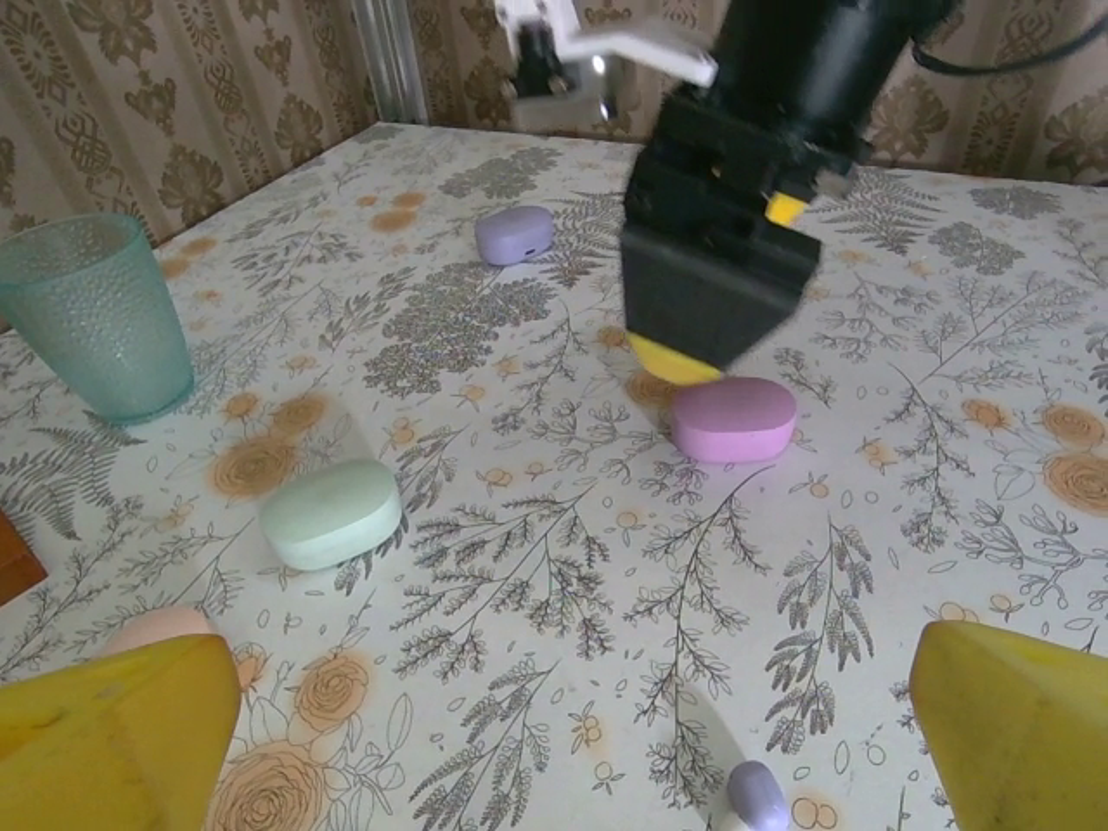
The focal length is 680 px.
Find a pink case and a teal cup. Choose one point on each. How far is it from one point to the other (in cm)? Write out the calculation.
Pink case: at (729, 419), depth ≈ 31.3 cm
Teal cup: at (87, 298), depth ≈ 32.2 cm
Difference across the image ≈ 31.2 cm
Depth difference = 32.2 - 31.3 = 0.9 cm
Straight-line distance = sqrt(difference across the image^2 + depth difference^2) = sqrt(31.2^2 + 0.9^2) = 31.2 cm
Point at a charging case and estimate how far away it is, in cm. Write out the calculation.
Pixel: (333, 515)
Opposite edges: (266, 538), (399, 493)
Apparent size = sqrt((399 - 266)^2 + (538 - 493)^2) = 140 px
Physical size ≈ 5.7 cm
Depth = focal length * physical size / apparent size = 680 * 5.7 / 140 = 27.7 cm
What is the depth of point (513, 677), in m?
0.251
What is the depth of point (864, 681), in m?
0.240
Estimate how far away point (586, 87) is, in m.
0.226
